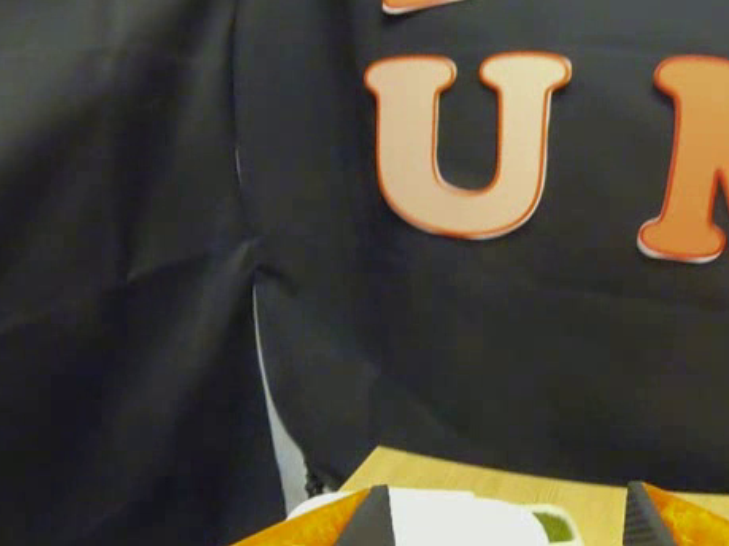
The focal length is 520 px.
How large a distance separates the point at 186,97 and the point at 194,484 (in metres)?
0.830

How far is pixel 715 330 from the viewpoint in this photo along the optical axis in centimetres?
56.8

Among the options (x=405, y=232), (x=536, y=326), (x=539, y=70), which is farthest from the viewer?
(x=405, y=232)

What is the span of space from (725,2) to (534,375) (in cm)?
70.7

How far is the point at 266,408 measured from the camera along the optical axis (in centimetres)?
112.5

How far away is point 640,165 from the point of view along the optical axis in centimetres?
58.2

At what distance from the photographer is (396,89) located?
2.587ft

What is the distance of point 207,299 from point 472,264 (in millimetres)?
508

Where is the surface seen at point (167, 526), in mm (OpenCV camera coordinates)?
(-429, 540, 843)

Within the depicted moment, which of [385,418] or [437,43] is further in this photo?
[385,418]

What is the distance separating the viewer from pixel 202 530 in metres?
0.935

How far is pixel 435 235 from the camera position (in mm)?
801

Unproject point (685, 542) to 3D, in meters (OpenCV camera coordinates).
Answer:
(0.073, 0.076, 0.089)

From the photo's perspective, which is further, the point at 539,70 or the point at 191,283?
the point at 191,283

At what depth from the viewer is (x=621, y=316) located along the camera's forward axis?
64.4cm

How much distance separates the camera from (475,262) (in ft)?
2.516

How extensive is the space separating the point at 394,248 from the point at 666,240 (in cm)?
44.3

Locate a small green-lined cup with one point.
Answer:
[559, 540]
